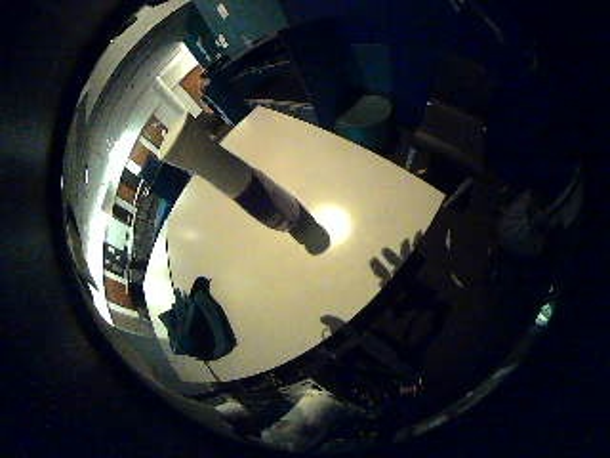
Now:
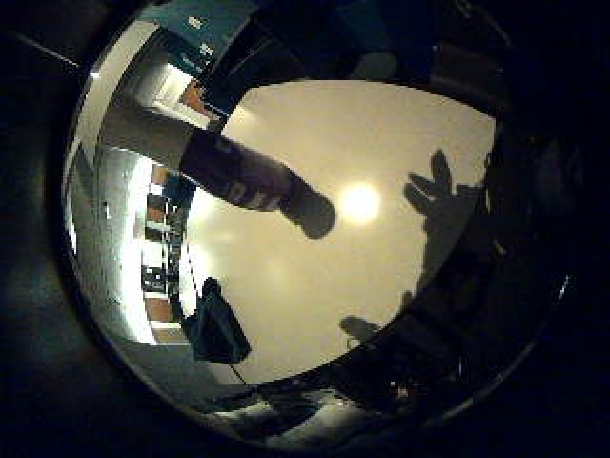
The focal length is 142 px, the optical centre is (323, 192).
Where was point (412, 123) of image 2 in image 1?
[386, 189]
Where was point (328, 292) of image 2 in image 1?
[319, 291]
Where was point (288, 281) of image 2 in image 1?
[287, 283]
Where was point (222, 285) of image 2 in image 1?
[210, 285]
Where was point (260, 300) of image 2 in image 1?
[256, 299]
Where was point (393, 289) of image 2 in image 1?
[361, 289]
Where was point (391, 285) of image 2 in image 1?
[360, 286]
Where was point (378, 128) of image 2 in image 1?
[364, 188]
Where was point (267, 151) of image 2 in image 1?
[276, 180]
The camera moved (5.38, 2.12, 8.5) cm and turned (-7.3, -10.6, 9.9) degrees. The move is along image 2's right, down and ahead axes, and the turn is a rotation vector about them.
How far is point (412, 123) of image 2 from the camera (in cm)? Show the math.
Match in image 1: (386, 189)
Lens distortion: too large to triangulate
Estimated depth ≈ 13.9 cm
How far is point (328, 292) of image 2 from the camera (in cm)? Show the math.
Match in image 1: (319, 291)
Lens distortion: too large to triangulate
Estimated depth ≈ 14.2 cm
